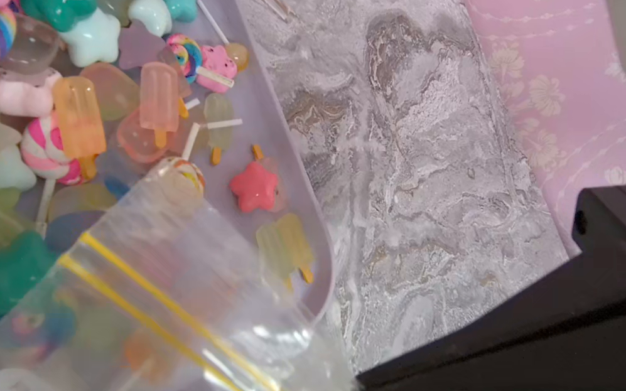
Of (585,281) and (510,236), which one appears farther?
(510,236)

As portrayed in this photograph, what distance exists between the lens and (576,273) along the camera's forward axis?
4.17 inches

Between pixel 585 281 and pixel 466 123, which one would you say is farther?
pixel 466 123

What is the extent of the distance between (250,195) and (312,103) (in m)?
0.091

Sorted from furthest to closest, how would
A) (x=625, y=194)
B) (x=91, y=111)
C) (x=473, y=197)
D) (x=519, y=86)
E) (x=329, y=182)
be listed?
(x=519, y=86) → (x=473, y=197) → (x=329, y=182) → (x=91, y=111) → (x=625, y=194)

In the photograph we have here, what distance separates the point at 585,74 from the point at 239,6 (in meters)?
0.452

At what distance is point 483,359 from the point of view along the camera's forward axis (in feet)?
0.332

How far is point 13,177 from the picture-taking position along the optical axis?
0.145 m

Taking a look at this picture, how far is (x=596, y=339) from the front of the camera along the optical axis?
9.2cm

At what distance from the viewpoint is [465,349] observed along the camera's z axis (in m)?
0.104

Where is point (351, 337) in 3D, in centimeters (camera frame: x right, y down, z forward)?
(2.3, 7.7, 24.8)

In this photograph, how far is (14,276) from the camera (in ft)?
0.414

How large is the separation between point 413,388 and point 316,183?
0.164 metres

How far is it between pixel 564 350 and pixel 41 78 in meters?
0.174

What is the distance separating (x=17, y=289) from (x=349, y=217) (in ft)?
0.596

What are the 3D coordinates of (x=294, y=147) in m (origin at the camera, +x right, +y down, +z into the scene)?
(-0.010, -0.025, 0.233)

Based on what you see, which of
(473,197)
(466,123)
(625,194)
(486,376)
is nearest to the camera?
(486,376)

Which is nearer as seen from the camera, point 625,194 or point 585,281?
point 585,281

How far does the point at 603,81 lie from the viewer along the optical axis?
482 mm

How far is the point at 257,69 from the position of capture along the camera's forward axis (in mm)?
232

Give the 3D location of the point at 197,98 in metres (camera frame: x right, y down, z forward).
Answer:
(-0.057, -0.045, 0.209)

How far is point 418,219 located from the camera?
32.0 cm

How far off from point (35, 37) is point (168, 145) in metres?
0.058
